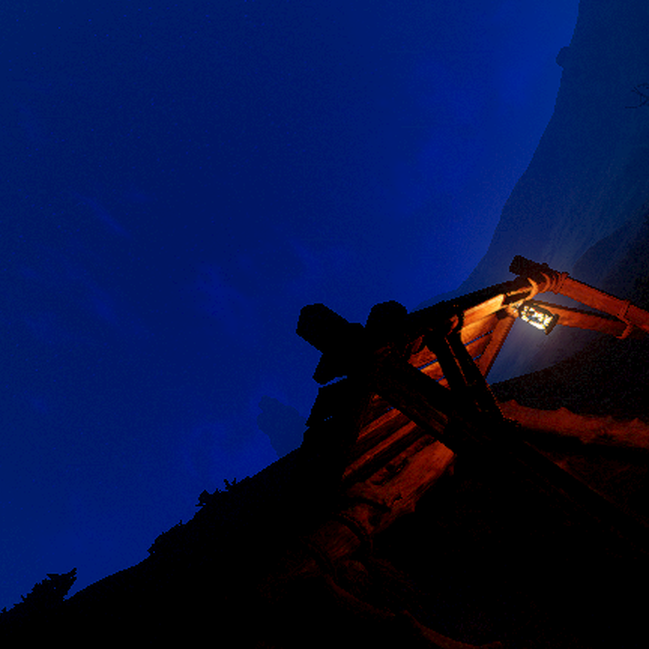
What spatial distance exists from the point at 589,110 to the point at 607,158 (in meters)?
11.4

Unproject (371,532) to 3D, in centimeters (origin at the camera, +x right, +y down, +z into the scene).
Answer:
(49, 211, 469)

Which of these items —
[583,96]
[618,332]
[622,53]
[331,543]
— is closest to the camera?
[331,543]

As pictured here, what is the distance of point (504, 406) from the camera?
747cm

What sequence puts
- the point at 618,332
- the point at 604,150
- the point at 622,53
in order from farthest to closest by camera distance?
the point at 604,150 > the point at 622,53 > the point at 618,332

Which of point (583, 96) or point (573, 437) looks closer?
point (573, 437)

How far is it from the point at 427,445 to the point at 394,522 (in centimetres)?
192

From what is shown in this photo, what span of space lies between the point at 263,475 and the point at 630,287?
2451cm

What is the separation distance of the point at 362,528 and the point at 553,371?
8.00 metres

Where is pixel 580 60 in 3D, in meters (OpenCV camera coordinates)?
(41.07, -41.47, 77.48)

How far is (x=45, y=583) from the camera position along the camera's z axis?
844 centimetres

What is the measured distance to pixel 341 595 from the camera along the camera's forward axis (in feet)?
12.1

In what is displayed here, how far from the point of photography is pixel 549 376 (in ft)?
35.0

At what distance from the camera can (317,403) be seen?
364cm

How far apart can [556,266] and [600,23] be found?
35.1m

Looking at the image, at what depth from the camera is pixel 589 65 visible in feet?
246

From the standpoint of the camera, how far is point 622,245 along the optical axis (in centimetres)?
4220

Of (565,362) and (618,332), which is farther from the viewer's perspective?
(565,362)

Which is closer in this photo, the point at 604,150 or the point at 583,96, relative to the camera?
the point at 604,150

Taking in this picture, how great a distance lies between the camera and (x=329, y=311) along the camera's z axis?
11.4ft

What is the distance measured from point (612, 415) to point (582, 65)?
89829 millimetres

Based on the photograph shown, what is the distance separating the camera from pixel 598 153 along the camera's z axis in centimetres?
7771

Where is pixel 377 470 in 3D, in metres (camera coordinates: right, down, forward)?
(0.68, 1.84, 5.83)
